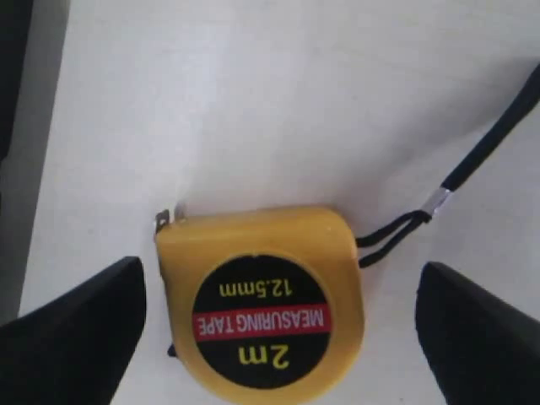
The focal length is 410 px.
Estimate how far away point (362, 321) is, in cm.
12.3
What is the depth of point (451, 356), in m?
0.100
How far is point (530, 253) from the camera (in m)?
0.135
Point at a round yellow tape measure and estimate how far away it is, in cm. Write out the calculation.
Pixel: (263, 287)
Endpoints: (170, 317), (361, 299)
Size in pixels = √((361 - 170)² + (317 - 299)²) = 192 px
Real size ≈ 5.7 cm
Depth = focal length × real size / size in pixels = 410 × 5.7 / 192 = 12.2 cm
